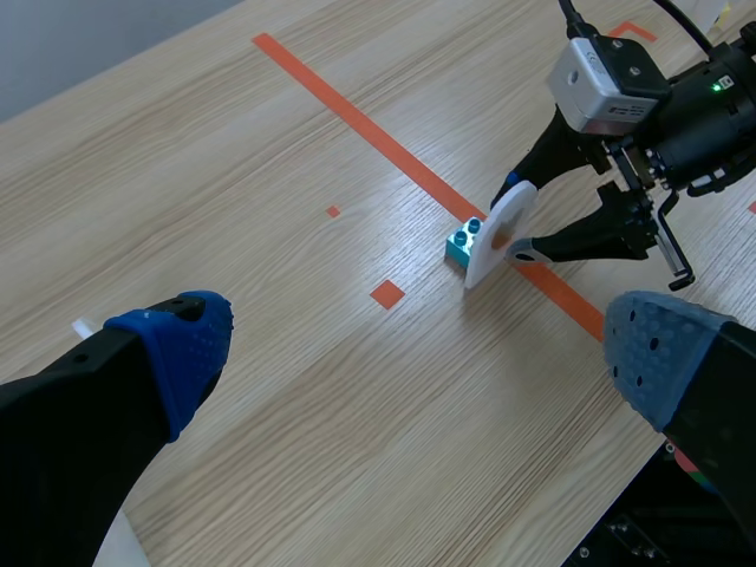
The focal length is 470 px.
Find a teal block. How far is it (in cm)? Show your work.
Position in the image: (461, 241)
Endpoints: (454, 260), (467, 221)
Size in the image = √((467 − 454)² + (260 − 221)²) = 41 px
Actual size ≈ 3.2 cm
Distance = focal length × actual size ÷ size in the image = 470 × 3.2 ÷ 41 = 36.7 cm
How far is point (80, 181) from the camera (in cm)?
41.0
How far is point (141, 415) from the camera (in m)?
0.086
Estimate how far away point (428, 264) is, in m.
0.372
